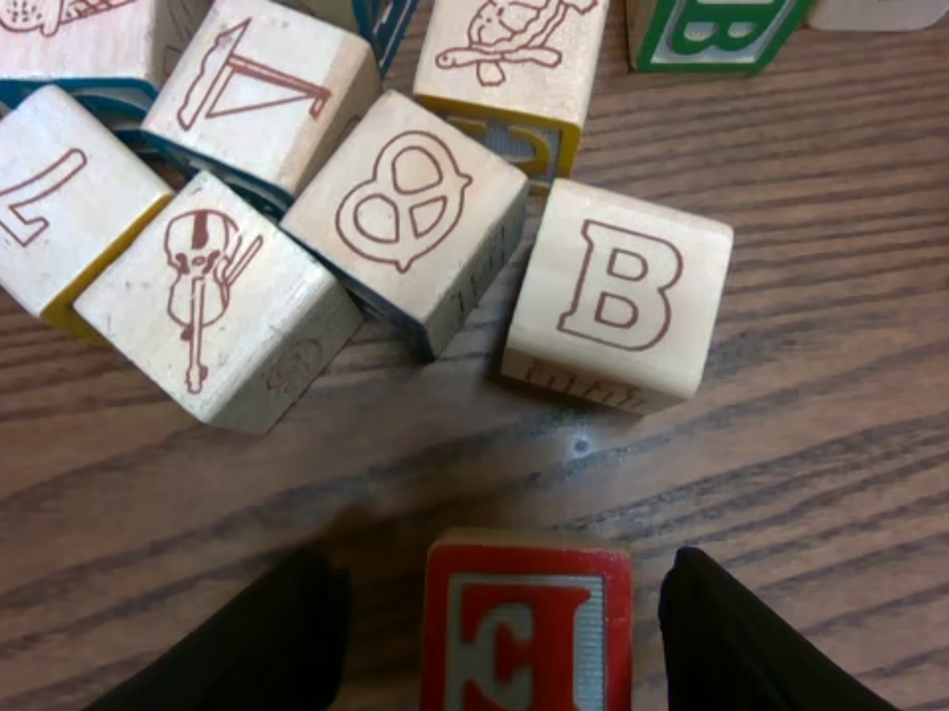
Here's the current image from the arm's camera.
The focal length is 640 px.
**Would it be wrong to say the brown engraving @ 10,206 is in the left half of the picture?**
no

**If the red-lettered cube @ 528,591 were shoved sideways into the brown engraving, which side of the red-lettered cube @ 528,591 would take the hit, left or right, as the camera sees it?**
left

